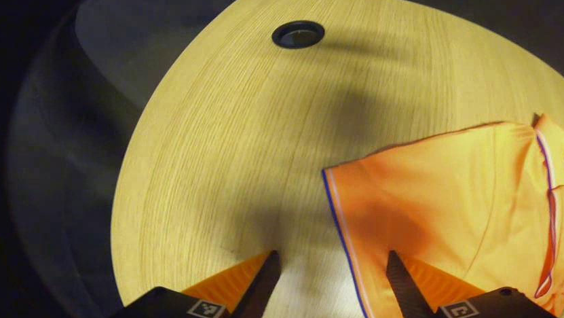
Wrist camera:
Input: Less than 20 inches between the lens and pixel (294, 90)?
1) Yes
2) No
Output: 1) Yes
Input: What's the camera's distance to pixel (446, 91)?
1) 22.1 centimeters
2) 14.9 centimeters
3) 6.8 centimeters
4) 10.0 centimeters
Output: 2) 14.9 centimeters
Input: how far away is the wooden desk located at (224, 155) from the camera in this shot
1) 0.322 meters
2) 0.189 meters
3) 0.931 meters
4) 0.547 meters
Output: 2) 0.189 meters
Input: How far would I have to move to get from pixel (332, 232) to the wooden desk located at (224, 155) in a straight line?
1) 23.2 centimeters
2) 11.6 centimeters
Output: 2) 11.6 centimeters
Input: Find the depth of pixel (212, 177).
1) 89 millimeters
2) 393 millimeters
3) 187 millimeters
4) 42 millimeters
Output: 3) 187 millimeters
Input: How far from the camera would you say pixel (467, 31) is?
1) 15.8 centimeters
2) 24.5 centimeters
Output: 1) 15.8 centimeters
